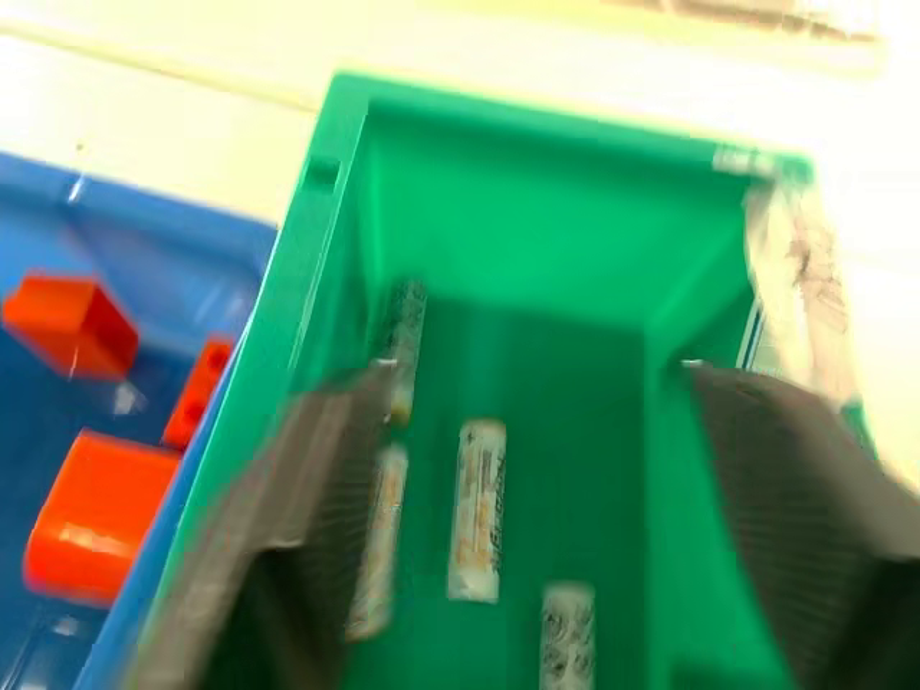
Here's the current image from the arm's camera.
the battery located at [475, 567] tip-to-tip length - 6 centimeters.
